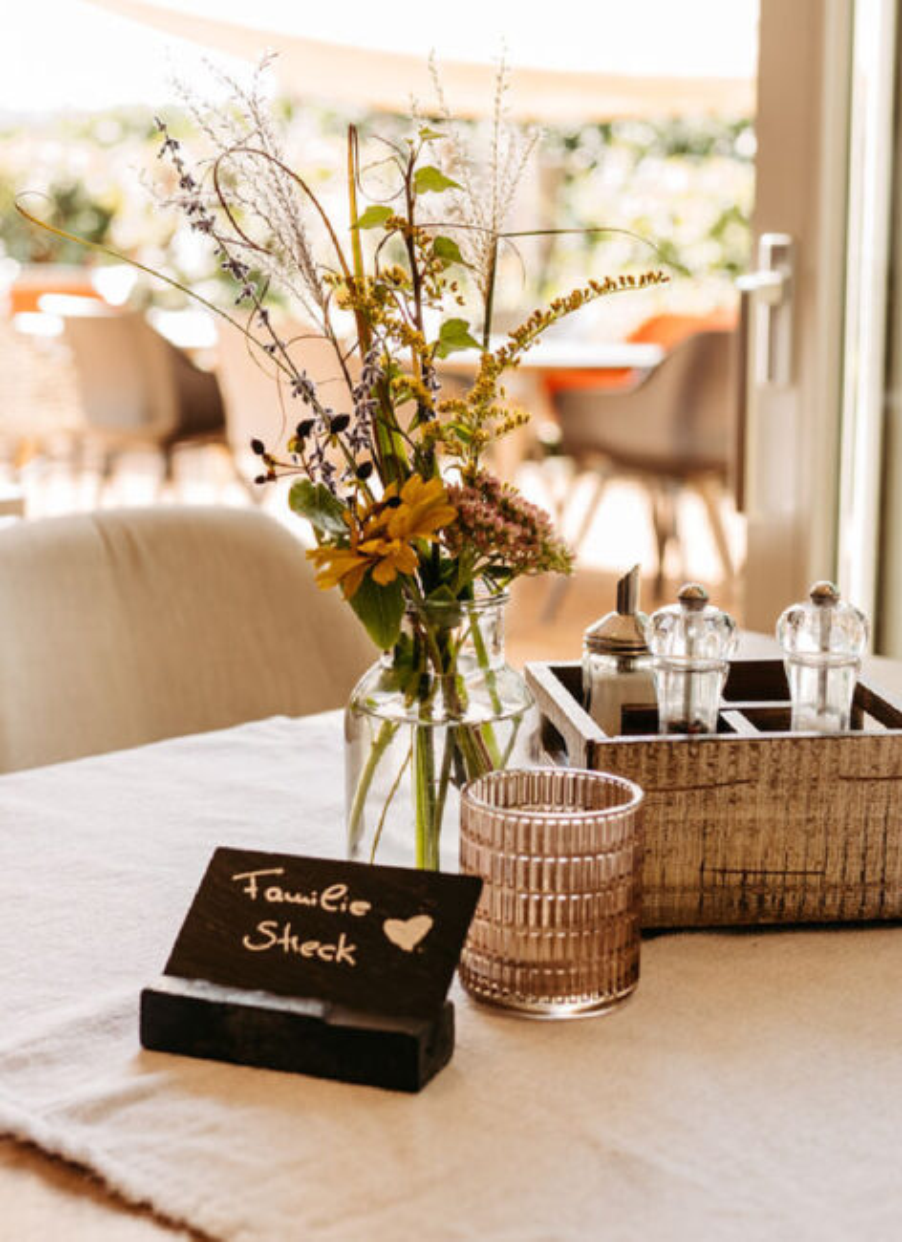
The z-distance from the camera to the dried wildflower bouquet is 41.9 inches.
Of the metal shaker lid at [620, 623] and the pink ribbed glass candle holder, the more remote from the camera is the metal shaker lid.
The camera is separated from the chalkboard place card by 38.2 inches.
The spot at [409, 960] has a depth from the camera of 38.0 inches.
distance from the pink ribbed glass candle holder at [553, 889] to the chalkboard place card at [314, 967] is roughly 3.9 inches
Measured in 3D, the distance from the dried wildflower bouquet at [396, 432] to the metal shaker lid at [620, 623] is 5.8 inches.
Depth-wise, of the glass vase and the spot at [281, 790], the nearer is the glass vase.
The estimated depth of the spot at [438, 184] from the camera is 41.8 inches.
